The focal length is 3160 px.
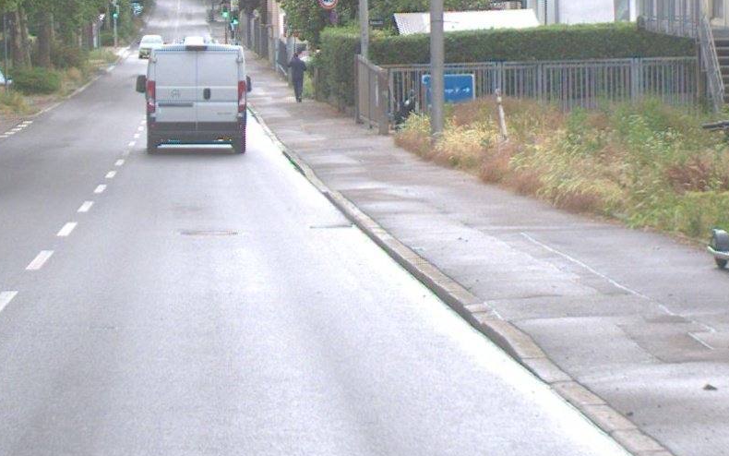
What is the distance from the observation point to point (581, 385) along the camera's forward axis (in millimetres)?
16527

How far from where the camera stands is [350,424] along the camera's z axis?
14708 mm

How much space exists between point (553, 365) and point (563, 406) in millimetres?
2298

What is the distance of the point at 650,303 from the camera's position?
20.9 m

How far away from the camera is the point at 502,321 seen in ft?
67.4

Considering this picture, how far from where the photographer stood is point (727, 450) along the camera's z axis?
13449mm

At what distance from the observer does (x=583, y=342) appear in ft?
61.1

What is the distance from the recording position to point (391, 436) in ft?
46.9

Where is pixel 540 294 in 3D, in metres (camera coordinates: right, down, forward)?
(1.23, 0.46, 22.25)

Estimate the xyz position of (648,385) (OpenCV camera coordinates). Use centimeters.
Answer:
(143, 79, 1607)

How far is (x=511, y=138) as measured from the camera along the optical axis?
51.0m

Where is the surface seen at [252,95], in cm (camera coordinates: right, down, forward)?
(-225, -263, 6334)

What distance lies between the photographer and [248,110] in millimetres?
63295
